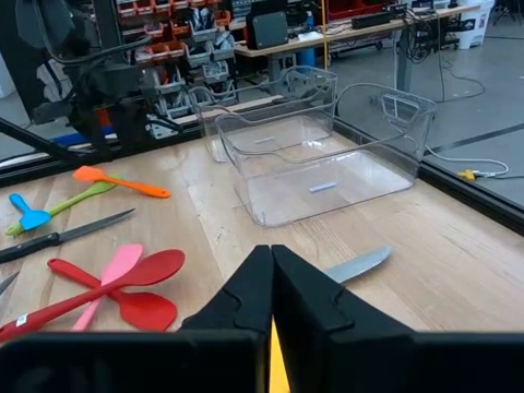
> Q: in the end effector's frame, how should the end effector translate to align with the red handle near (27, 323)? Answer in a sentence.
Centering the claw on the red handle near (27, 323) means moving it 21.3 cm to the left and 17.9 cm down.
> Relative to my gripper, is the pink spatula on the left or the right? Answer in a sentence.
Horizontally, the pink spatula is offset from the gripper to the left.
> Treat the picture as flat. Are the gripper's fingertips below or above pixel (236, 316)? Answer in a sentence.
In the picture, the gripper's fingertips are above pixel (236, 316).
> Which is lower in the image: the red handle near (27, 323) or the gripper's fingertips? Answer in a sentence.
In the image, the red handle near (27, 323) appears lower than the gripper's fingertips.
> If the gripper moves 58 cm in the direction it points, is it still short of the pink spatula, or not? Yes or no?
No.
